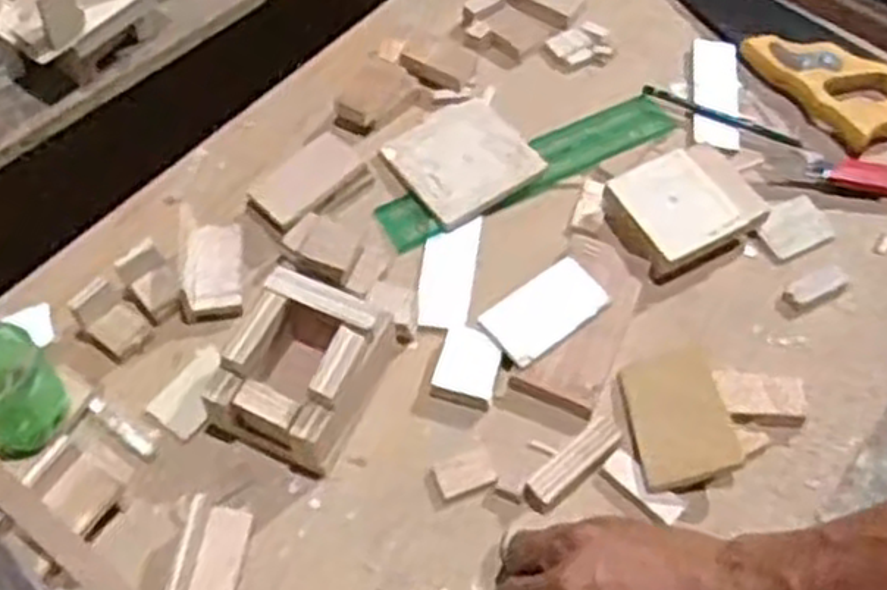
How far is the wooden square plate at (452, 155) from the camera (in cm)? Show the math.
Edges: (412, 193), (511, 124)
Real size ~ 9.4 cm
Size in pixels = sqrt((511 - 412)**2 + (193 - 124)**2) = 121 px
Focal length ~ 1010 px
Distance = focal length * real size / size in pixels = 1010 * 9.4 / 121 = 78.5 cm
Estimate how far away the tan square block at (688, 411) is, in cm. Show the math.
Edges: (659, 354), (698, 486)
Real size ~ 8.9 cm
Size in pixels = sqrt((698 - 659)**2 + (486 - 354)**2) = 138 px
Distance = focal length * real size / size in pixels = 1010 * 8.9 / 138 = 65.1 cm
